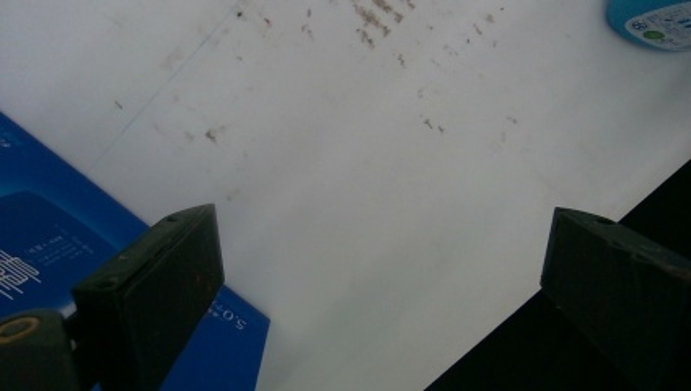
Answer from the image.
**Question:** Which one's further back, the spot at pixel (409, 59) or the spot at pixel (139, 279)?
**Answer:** Farther: the spot at pixel (409, 59)

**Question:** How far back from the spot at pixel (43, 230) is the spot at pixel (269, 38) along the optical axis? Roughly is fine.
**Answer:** About 5cm further away.

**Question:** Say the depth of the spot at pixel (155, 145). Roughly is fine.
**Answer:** 25cm from the camera.

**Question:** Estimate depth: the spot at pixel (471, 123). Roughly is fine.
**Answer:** Its depth is about 27cm.

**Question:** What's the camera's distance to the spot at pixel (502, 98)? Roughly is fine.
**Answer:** The spot at pixel (502, 98) sits about 27cm away.

